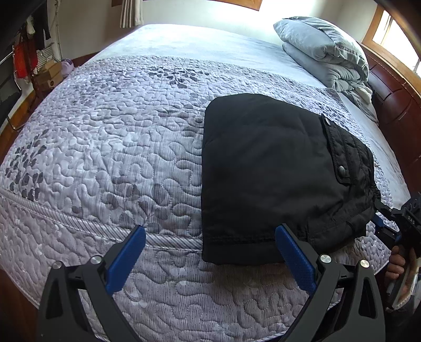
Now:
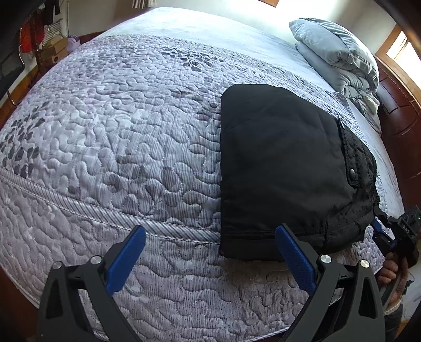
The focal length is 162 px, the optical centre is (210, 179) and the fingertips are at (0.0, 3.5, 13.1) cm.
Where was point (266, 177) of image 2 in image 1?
[242, 185]
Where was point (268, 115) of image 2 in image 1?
[242, 125]
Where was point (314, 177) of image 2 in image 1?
[293, 180]
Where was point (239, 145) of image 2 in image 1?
[216, 157]
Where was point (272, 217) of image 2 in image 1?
[245, 223]
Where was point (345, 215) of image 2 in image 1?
[333, 216]
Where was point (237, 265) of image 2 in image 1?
[229, 270]
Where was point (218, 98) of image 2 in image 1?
[203, 112]
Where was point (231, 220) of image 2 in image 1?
[207, 228]
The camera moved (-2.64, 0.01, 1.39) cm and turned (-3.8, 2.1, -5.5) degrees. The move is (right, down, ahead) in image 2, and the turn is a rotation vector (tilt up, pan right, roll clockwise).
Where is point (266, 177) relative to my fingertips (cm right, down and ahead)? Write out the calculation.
Match in image 1: (242, 185)
Lens distortion: too large to triangulate
Depth by eye ≈ 15.1 cm
Right of the camera ≈ 5.5 cm
Down from the camera ≈ -0.2 cm
From the fingertips = (right, down, depth) − fingertips = (5.5, -0.2, 15.1) − (0.0, 3.5, 13.1) = (5.5, -3.7, 2.0) cm
Between the fingers? no
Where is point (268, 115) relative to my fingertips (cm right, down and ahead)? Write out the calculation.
Match in image 1: (242, 125)
Lens distortion: too large to triangulate
Depth by eye ≈ 18.3 cm
Right of the camera ≈ 7.3 cm
Down from the camera ≈ -8.0 cm
From the fingertips = (right, down, depth) − fingertips = (7.3, -8.0, 18.3) − (0.0, 3.5, 13.1) = (7.3, -11.5, 5.2) cm
Between the fingers? no
